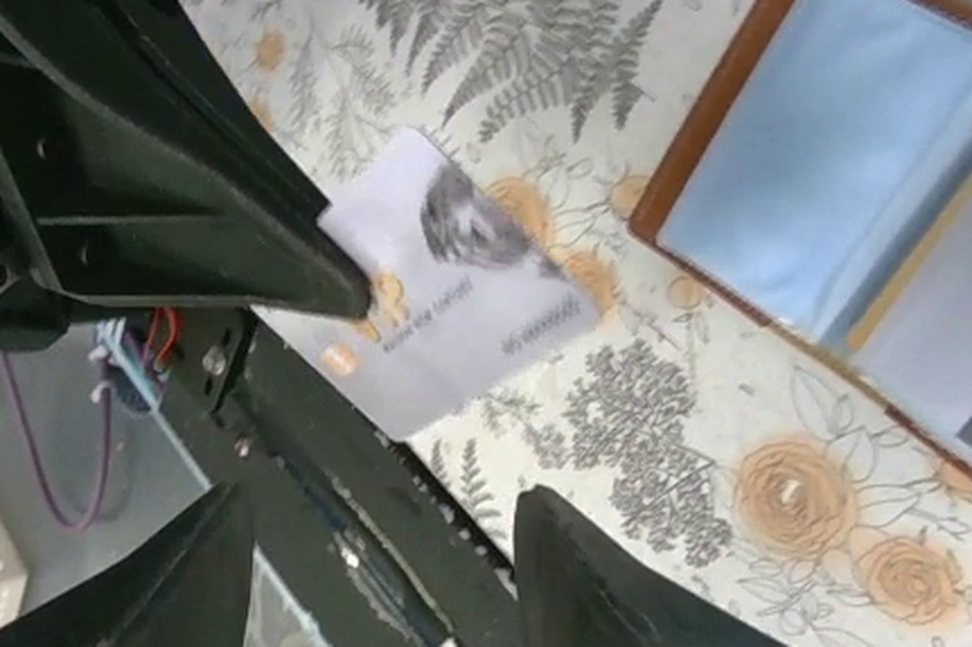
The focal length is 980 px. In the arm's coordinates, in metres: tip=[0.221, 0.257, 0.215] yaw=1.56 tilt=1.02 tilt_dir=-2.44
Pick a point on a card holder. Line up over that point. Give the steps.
Card holder: pixel (925, 192)
Spot straight below the gripper: (881, 359)
Gap right in the image ≈ 0.008 m
Gap up in the image ≈ 0.048 m
Image right, in the arm's axes = (cos(yaw), sin(yaw)) = (cos(1.56), sin(1.56)) = (0.011, 1.000)
Image up, in the arm's axes = (-sin(yaw), cos(yaw)) = (-1.000, 0.011)
Move = gap right · image right + gap up · image up = 0.008 · (0.011, 1.000) + 0.048 · (-1.000, 0.011) = (-0.048, 0.009) m
Target = tip + move = (0.221, 0.257) + (-0.048, 0.009) = (0.173, 0.266) m
Distance to move = √((-0.048)² + 0.009²) = 0.049 m
Lined up to begin with (within 0.02 m)? 0.049 ≥ 0.02, so no
